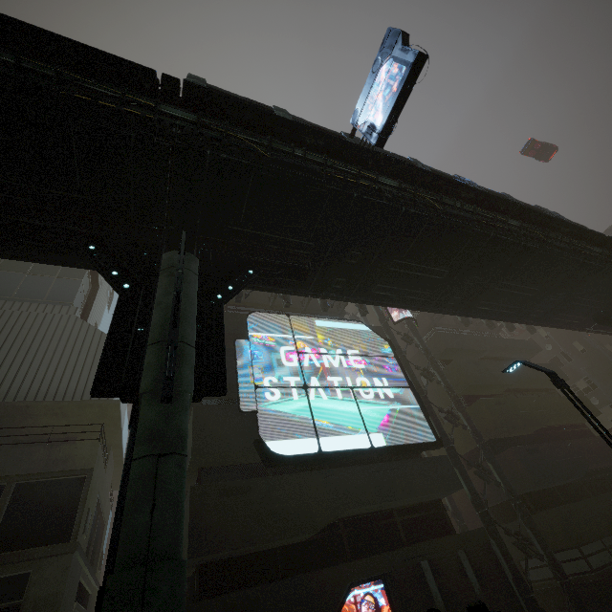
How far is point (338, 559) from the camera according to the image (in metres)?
11.6

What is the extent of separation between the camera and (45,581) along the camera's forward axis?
10.7 m

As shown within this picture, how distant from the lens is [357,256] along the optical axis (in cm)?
1077

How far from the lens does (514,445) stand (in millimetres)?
19281

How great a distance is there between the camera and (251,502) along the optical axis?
1077 cm

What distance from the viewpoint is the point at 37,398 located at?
1468 centimetres

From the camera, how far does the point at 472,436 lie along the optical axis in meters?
17.9

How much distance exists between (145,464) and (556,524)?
65.8 ft

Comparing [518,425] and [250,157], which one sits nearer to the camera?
[250,157]

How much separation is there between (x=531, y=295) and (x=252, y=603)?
16.7 m

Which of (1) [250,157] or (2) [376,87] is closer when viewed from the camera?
(1) [250,157]

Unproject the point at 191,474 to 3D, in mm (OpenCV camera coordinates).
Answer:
(-4659, 6882, 12477)

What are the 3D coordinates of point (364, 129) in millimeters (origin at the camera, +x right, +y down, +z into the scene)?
(1955, -5865, 10172)

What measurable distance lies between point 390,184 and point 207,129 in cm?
542

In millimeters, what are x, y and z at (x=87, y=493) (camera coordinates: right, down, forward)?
(-9115, 7839, 12766)

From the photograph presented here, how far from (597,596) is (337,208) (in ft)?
65.3

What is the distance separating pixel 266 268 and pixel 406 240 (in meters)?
5.11

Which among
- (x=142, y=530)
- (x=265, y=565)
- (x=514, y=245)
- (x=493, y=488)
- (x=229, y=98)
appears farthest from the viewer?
(x=493, y=488)

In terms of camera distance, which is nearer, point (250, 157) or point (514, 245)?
point (250, 157)

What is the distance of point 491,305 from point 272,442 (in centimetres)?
1195

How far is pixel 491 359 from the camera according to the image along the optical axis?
83.7 feet

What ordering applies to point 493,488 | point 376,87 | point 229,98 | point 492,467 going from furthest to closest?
point 493,488 → point 492,467 → point 376,87 → point 229,98

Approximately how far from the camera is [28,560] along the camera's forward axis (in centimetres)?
1090
